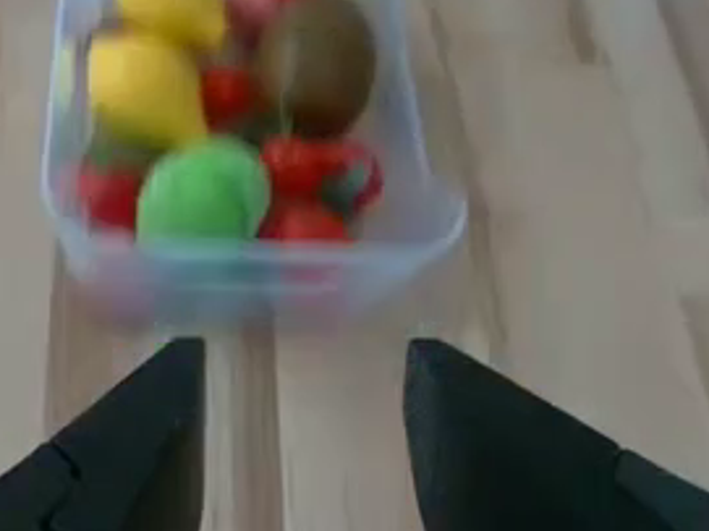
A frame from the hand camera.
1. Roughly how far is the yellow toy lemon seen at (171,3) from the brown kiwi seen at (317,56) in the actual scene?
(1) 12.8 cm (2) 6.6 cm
(2)
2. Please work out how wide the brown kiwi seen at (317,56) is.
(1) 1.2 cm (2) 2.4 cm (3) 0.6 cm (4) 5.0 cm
(4)
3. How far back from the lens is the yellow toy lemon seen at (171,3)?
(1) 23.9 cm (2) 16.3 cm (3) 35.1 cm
(3)
